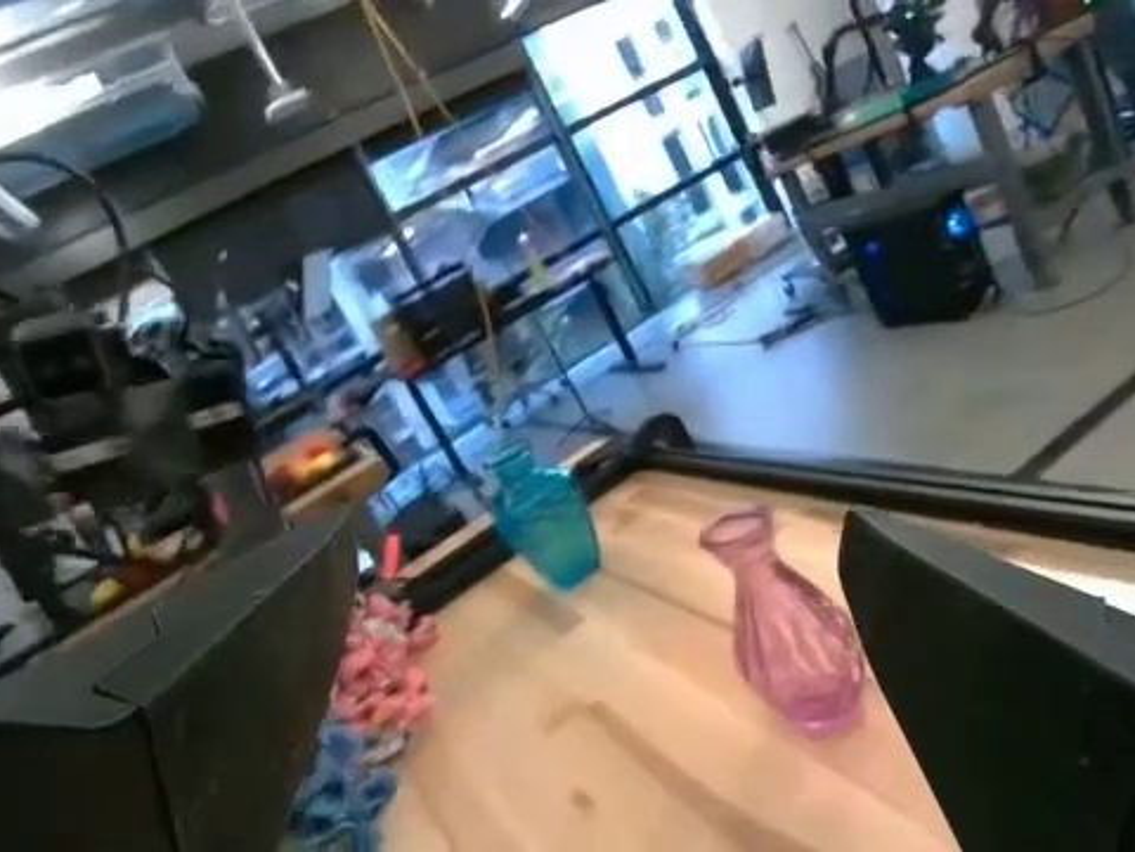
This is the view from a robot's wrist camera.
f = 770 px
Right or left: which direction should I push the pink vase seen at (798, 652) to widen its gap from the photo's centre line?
Right
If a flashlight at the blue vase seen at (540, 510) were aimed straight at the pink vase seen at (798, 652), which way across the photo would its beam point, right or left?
Right
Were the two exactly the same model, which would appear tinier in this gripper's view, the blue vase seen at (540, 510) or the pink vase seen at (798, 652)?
The blue vase
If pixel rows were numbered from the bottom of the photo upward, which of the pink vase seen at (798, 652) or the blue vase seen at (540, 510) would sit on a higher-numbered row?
The blue vase
